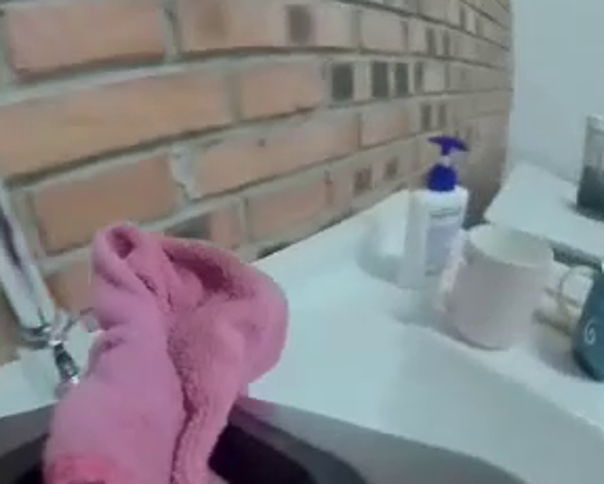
(1) The spot at (440, 213) vs the spot at (45, 36): is the first one nearer the camera? Return JSON.
Solution: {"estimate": false}
(2) What's the range from the camera to the spot at (302, 356)? Measure in millimeters. Return JSON.
Solution: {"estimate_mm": 276}
(3) How far are the spot at (156, 333) and the spot at (45, 36) from each other? Measure in millimeters. Return JSON.
Solution: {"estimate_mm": 202}
(4) If you stretched a string from the spot at (127, 32) straight to the spot at (455, 301), how long would it be? Measure in millimeters. Return JSON.
Solution: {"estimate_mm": 368}
